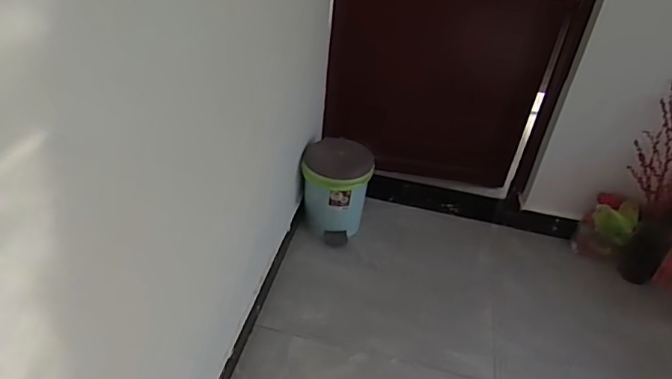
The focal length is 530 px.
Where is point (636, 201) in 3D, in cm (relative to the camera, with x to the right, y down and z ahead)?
(103.1, 4.0, 182.1)

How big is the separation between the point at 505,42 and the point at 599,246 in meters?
0.837

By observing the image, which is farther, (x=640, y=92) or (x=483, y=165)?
(x=483, y=165)

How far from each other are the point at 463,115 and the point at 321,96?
1.868 ft

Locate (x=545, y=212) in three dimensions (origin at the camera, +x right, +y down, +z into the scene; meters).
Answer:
(0.816, 0.089, 2.063)

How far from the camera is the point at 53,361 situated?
68.1 centimetres

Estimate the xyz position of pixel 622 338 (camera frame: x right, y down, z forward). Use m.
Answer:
(0.955, 0.497, 1.766)

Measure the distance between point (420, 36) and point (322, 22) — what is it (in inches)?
14.73

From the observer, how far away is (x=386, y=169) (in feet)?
7.306

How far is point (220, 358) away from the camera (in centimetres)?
143.1

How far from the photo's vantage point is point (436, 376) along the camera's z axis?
60.12 inches

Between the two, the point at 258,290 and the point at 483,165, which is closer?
the point at 258,290

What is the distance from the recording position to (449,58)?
202.7 cm

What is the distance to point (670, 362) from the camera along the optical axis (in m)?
1.721

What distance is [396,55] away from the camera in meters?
2.036

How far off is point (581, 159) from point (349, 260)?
2.966ft

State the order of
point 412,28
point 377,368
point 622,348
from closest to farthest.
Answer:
point 377,368 → point 622,348 → point 412,28

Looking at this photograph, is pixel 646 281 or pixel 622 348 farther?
pixel 646 281

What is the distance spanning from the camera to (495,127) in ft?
6.931

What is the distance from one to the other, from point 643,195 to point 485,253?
592 mm

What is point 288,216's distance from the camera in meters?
1.931

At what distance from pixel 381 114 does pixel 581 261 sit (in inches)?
37.41

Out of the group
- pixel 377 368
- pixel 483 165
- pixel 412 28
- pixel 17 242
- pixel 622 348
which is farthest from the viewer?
pixel 483 165
